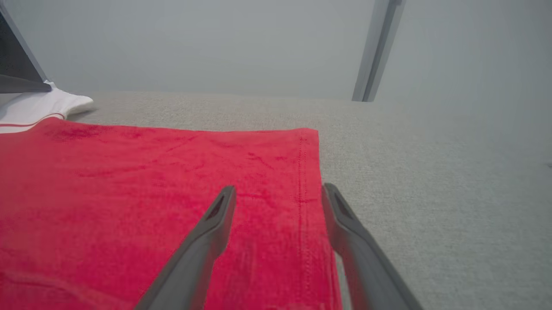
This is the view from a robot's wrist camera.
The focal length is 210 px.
* **lens-to-spot at (337, 52) distance:** 53.5 cm.
* **lens-to-spot at (275, 193) distance:** 15.5 cm.
* **lens-to-spot at (486, 31) distance:** 46.6 cm.
* **lens-to-spot at (86, 109) distance:** 25.6 cm.
* **lens-to-spot at (497, 58) distance:** 50.0 cm.
* **lens-to-spot at (45, 151) distance:** 18.5 cm.
* **the spot at (223, 275) distance from lens:** 11.2 cm.
